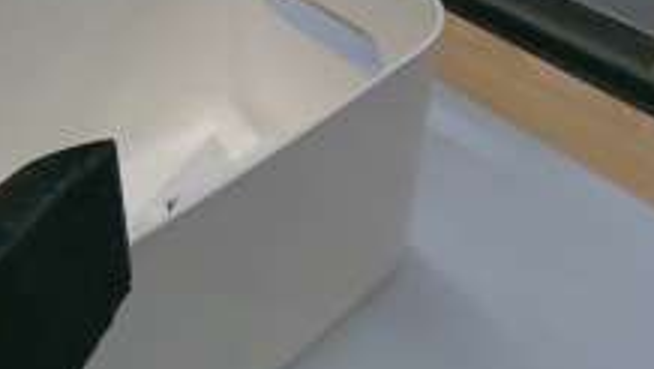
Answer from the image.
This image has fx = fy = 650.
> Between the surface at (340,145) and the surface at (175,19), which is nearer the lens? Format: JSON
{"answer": "surface at (340,145)"}
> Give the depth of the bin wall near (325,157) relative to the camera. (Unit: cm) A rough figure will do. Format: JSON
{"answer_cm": 22}
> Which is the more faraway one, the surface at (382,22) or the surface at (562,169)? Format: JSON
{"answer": "surface at (562,169)"}
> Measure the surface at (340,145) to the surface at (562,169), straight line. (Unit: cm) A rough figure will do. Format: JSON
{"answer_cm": 21}
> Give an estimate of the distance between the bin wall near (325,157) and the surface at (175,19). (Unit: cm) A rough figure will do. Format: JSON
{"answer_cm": 18}
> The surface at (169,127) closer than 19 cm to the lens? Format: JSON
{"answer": false}
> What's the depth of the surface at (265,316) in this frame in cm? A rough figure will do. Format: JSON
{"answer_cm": 25}
